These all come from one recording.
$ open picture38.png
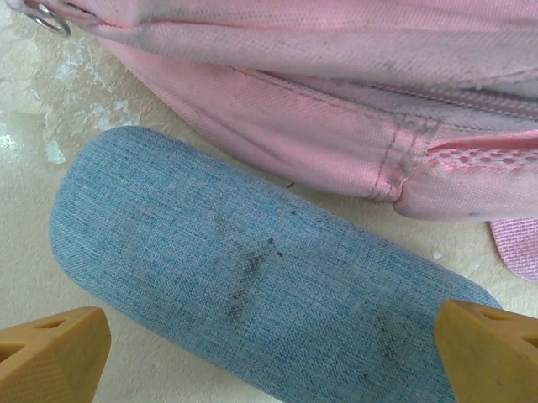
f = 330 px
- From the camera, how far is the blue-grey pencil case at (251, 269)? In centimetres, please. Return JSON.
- {"value_cm": 10.2}
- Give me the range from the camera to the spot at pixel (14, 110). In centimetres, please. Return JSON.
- {"value_cm": 14.6}
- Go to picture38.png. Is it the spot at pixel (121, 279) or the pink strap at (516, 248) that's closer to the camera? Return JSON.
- {"value": "spot at pixel (121, 279)"}
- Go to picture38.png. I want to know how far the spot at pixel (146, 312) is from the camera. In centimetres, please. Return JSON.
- {"value_cm": 10.4}
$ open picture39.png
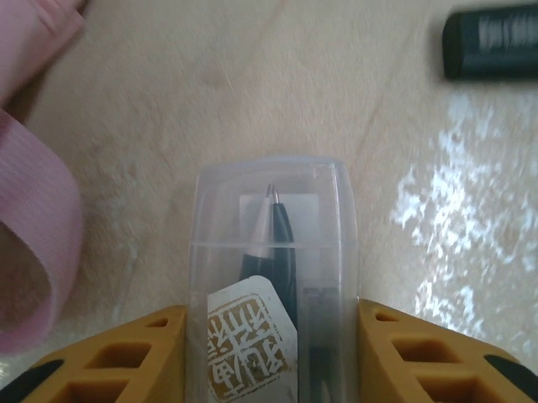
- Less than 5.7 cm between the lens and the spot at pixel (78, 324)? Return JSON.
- {"value": false}
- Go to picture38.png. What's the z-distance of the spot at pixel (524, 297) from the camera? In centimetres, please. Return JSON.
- {"value_cm": 13.1}
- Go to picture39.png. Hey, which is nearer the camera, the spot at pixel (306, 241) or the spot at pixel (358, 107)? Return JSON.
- {"value": "spot at pixel (306, 241)"}
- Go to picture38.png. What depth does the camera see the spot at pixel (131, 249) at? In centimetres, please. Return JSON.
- {"value_cm": 10.6}
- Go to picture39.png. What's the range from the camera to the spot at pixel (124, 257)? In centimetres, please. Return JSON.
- {"value_cm": 11.2}
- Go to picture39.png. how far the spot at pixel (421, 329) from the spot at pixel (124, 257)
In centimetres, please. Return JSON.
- {"value_cm": 9.2}
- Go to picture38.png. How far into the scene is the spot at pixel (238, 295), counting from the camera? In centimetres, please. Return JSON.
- {"value_cm": 10.2}
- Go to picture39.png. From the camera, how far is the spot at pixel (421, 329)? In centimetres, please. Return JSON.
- {"value_cm": 7.4}
